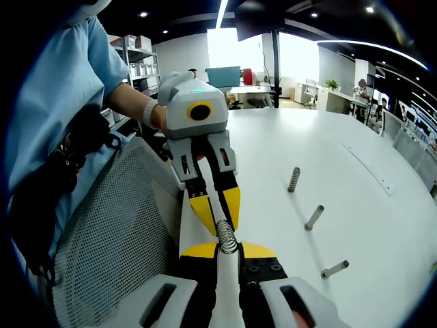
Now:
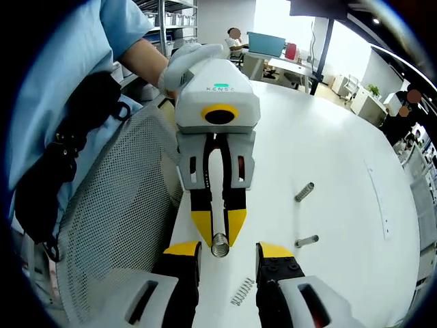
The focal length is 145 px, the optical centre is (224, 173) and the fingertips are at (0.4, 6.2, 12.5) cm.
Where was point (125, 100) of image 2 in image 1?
[116, 133]
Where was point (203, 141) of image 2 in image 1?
[189, 142]
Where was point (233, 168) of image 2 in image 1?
[218, 158]
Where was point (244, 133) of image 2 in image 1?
[219, 132]
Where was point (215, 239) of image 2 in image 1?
[219, 227]
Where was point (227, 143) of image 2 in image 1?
[209, 141]
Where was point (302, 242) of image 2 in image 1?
[310, 223]
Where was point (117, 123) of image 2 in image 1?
[110, 151]
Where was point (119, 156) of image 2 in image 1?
[115, 182]
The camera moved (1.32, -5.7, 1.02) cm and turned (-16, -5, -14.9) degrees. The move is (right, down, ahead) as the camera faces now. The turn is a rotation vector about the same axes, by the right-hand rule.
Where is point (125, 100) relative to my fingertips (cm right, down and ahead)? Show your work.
Same point in image 1: (116, 133)
Lens distortion: noticeable, but triangulation still works here
With the camera's turn undone = (116, 133) rotated by (16, 5, 14.9) degrees = (140, 60)
Parallax in y = 60 − 100 = -40 px
Pixels from centre = 60 − 173 = -113 px
Depth = (focal length × move down − pixels from centre × move ahead) ÷ parallax = (145 × (-5.7) − (-113) × 1.02) ÷ (-40) = (-826.5 − (-115.26)) ÷ (-40) = -711.24 ÷ (-40) = 17.8 cm
Right of the camera ≈ -16.4 cm
Down from the camera ≈ -12.2 cm
From the fingertips = (right, down, depth) − fingertips = (-16.4, -12.2, 17.8) − (0.4, 6.2, 12.5) = (-16.8, -18.4, 5.3) cm
Between the fingers? no
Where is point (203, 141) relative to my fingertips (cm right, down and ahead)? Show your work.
Same point in image 1: (189, 142)
Lens distortion: small
With the camera's turn undone = (189, 142) rotated by (16, 5, 14.9) degrees = (214, 89)
Parallax in y = 89 − 141 = -52 px
Pixels from centre = 89 − 173 = -84 px
Depth = (focal length × move down − pixels from centre × move ahead) ÷ parallax = (145 × (-5.7) − (-84) × 1.02) ÷ (-52) = (-826.5 − (-85.68)) ÷ (-52) = -740.82 ÷ (-52) = 14.2 cm
Right of the camera ≈ -2.1 cm
Down from the camera ≈ -3.3 cm
From the fingertips = (right, down, depth) − fingertips = (-2.1, -3.3, 14.2) − (0.4, 6.2, 12.5) = (-2.5, -9.5, 1.7) cm
Between the fingers? no
